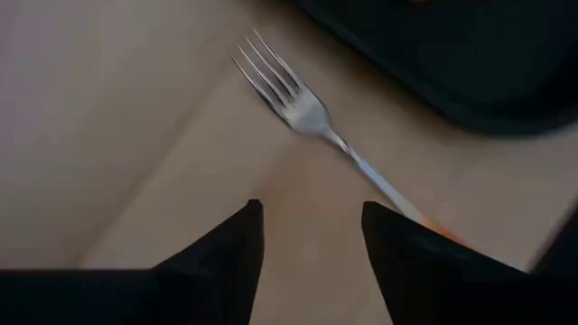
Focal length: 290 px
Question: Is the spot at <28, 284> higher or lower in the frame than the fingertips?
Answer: lower

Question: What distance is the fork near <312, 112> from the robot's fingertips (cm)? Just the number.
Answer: 6.8

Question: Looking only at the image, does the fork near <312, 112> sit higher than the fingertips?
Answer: yes

